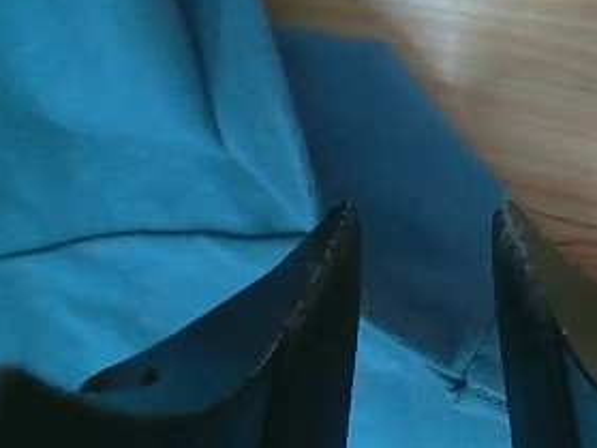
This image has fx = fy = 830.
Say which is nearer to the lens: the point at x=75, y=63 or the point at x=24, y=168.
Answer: the point at x=75, y=63
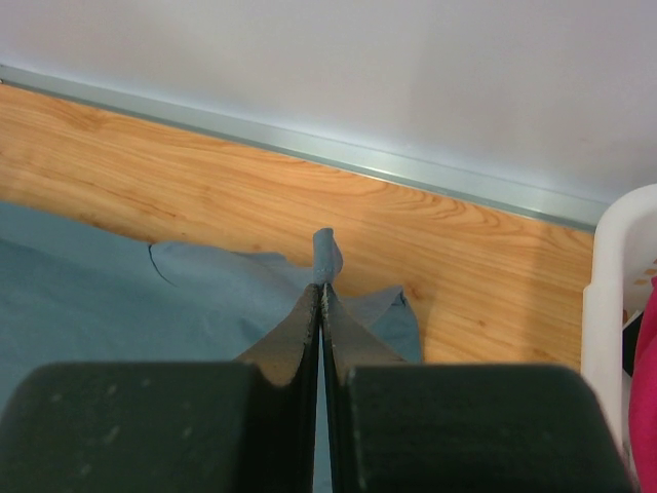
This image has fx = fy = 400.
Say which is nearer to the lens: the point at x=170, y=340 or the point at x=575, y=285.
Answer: the point at x=575, y=285
